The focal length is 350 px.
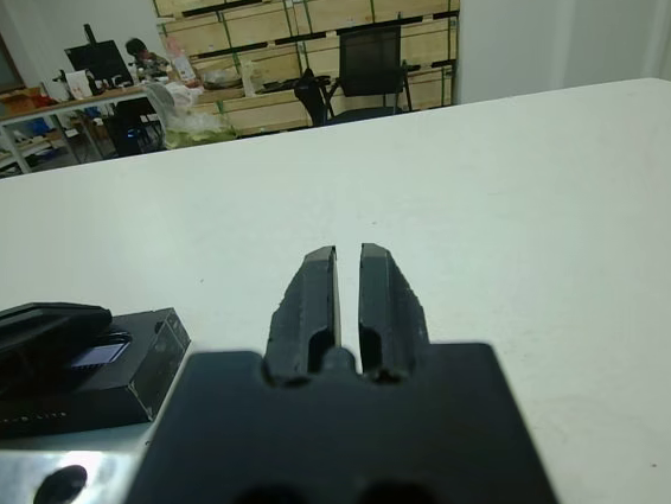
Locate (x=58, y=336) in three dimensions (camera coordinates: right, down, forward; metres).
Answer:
(-0.122, 0.037, 0.157)

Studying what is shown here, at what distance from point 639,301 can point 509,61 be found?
265.1cm

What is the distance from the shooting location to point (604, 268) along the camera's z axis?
0.622ft

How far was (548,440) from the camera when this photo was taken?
0.389ft

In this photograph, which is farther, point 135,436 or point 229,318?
point 229,318

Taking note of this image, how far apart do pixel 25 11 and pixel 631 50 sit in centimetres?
507.5

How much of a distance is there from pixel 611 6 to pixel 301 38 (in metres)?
1.941

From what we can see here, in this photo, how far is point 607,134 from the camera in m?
0.358

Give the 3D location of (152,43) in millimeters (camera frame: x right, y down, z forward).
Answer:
(-1706, -1944, 3422)

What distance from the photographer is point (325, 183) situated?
38.1 cm

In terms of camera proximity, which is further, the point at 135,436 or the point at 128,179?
the point at 128,179

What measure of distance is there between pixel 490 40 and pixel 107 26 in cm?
339.5

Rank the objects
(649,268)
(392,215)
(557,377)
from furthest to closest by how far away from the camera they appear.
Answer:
(392,215)
(649,268)
(557,377)

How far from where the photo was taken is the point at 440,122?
0.503 m

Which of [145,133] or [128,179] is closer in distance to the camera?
[128,179]

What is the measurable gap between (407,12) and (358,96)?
60.4 cm

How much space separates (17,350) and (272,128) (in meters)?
2.721

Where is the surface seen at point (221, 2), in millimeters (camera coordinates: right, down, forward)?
(-794, -1731, 2549)

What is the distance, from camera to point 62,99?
3278 millimetres

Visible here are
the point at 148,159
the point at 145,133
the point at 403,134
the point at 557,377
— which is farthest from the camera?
the point at 145,133

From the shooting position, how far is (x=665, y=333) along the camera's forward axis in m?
0.146

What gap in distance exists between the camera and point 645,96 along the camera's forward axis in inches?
17.69

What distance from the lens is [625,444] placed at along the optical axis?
0.369 feet
